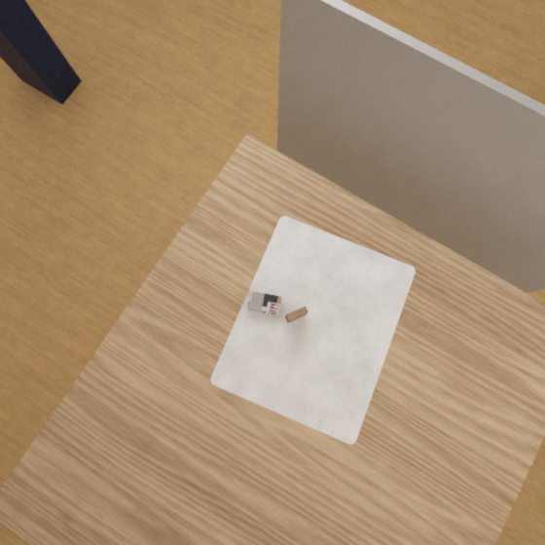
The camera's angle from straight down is 11°.
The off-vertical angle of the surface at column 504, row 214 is 0°.
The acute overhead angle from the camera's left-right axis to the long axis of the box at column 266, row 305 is 10°.
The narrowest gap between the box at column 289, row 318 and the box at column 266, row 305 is 0.6 in.
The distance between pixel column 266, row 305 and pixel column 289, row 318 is 3.1 in.
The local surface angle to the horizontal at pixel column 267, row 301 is 0°.
